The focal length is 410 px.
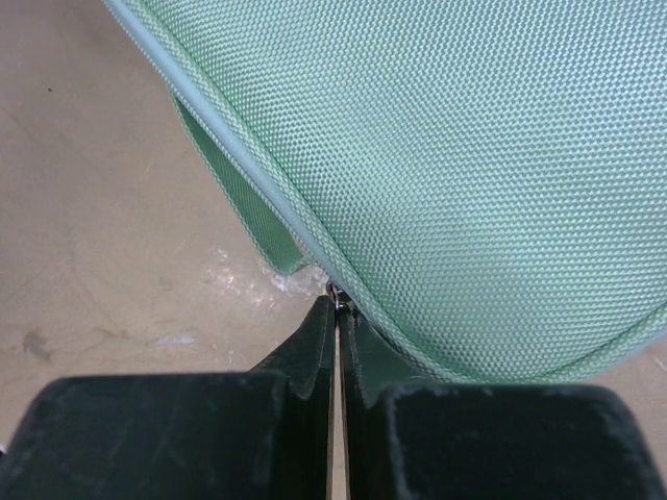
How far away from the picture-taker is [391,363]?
8.5 cm

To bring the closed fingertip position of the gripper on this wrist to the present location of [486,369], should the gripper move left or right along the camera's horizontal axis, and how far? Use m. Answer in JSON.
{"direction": "right", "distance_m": 0.043}

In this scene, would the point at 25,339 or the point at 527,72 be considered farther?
the point at 25,339

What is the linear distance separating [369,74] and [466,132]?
0.111 feet

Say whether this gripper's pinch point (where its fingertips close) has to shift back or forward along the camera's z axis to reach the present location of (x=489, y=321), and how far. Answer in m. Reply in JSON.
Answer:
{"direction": "back", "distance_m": 0.031}

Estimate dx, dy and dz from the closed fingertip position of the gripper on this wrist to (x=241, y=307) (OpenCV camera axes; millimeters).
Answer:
(-53, 10, 73)

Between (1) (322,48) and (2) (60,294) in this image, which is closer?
(1) (322,48)

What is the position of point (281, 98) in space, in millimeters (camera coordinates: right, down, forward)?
(-18, -46, 119)

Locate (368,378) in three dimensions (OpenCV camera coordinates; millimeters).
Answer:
(5, 23, 76)

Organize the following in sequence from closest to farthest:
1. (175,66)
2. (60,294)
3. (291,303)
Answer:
(175,66), (291,303), (60,294)

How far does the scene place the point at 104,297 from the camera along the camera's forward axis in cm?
23.6

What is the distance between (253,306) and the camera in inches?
8.69

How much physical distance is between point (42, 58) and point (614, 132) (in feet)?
0.983

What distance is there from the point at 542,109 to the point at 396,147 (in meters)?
0.045

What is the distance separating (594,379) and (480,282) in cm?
12.0

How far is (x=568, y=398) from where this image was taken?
0.107ft

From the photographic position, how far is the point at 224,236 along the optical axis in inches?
8.80

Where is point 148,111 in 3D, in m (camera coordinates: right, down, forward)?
(-0.110, -0.082, 0.231)

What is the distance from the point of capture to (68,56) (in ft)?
0.788

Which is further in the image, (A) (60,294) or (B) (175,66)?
(A) (60,294)

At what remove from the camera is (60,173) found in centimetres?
24.1

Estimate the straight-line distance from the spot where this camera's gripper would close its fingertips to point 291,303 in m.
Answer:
0.073

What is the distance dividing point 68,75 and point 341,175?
0.218 metres

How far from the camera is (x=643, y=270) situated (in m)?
0.116

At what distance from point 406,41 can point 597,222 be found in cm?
7.7

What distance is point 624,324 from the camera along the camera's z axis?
11.8cm

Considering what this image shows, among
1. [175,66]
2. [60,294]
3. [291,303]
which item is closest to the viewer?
[175,66]
